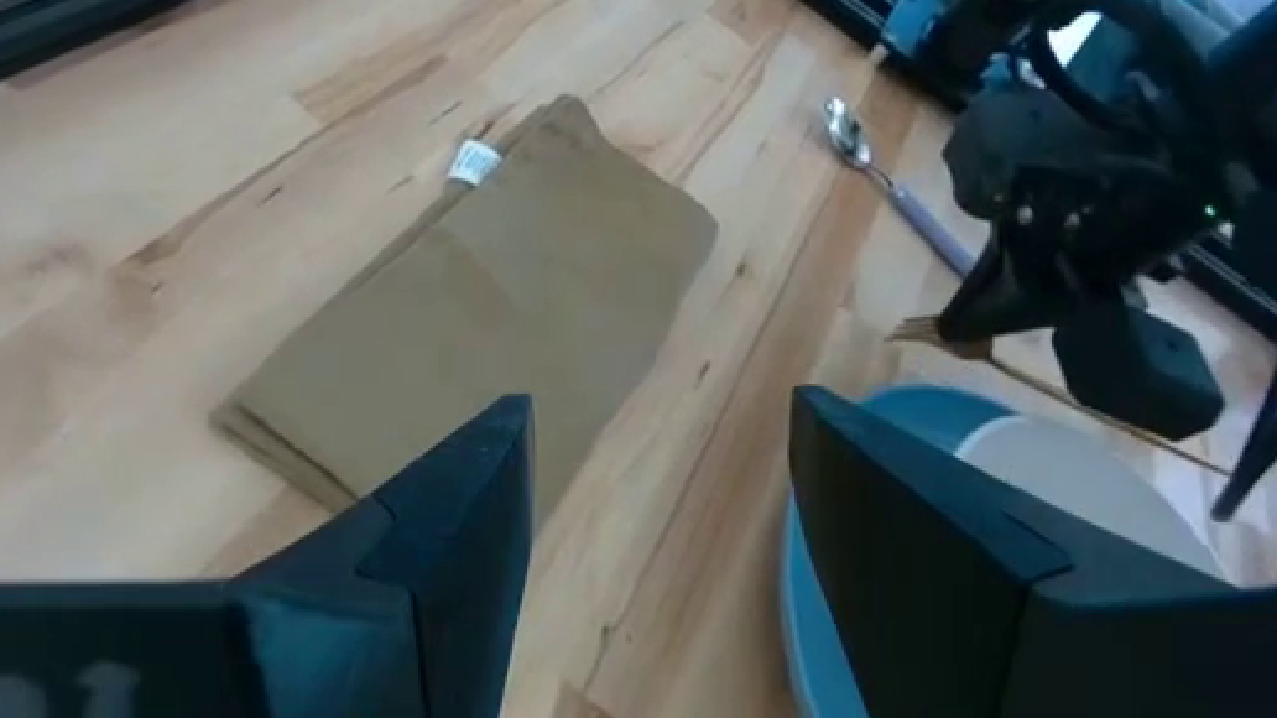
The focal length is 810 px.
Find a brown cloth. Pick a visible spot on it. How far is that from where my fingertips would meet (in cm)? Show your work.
Where the fingertips would meet: pixel (659, 427), depth ≈ 11.0 cm
Brown cloth: pixel (518, 298), depth ≈ 34.6 cm
Forward = object depth - fingertip depth = 34.6 - 11.0 = 23.6 cm
Right of the fingertips ≈ -3.9 cm
Down from the fingertips ≈ -1.4 cm
Total distance = √(forward² + right² + down²) = √(23.6² + (-3.9)² + (-1.4)²) = 24.0 cm
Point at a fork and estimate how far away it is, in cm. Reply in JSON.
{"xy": [914, 330], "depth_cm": 45.8}
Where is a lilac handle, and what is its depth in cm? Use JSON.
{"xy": [954, 253], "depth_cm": 52.0}
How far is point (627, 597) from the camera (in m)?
0.301
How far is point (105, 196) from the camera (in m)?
0.310
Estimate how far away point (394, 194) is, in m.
0.369
